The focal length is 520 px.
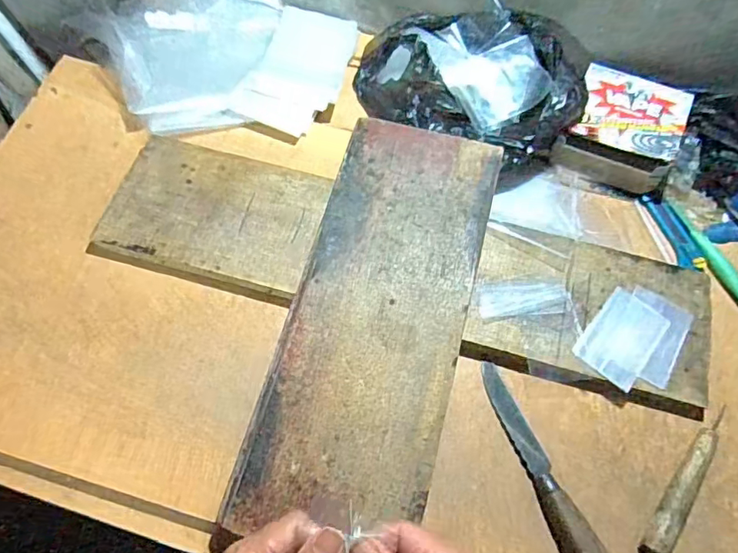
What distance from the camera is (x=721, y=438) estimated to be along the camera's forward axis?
0.56 meters

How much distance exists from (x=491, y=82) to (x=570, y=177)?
163mm

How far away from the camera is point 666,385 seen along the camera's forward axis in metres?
0.56

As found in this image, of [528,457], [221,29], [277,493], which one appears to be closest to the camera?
[277,493]

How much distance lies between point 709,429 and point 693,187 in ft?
1.13

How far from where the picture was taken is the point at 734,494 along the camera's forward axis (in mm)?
535

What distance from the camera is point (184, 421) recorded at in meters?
0.53

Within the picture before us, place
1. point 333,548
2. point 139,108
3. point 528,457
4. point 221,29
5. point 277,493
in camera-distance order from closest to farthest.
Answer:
point 333,548 < point 277,493 < point 528,457 < point 139,108 < point 221,29

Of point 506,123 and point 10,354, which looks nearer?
point 10,354

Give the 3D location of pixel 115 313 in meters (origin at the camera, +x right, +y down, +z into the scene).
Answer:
(-0.290, 0.043, 0.574)

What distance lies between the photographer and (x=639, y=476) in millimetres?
537

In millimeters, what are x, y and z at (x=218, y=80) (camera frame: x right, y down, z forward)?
(-209, -270, 714)

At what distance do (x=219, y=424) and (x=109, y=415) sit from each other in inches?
4.59

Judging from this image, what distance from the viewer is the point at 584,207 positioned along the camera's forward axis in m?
0.69

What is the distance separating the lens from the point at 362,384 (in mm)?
517

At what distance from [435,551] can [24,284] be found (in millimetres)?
539

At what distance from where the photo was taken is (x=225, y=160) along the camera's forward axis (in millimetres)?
654

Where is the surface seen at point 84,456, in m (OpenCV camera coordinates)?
(-0.290, 0.184, 0.505)

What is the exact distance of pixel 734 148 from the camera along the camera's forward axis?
2.266ft

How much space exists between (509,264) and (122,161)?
0.51 m

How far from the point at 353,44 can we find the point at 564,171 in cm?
35.8

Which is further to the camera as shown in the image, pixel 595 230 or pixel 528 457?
pixel 595 230

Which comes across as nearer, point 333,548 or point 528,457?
point 333,548
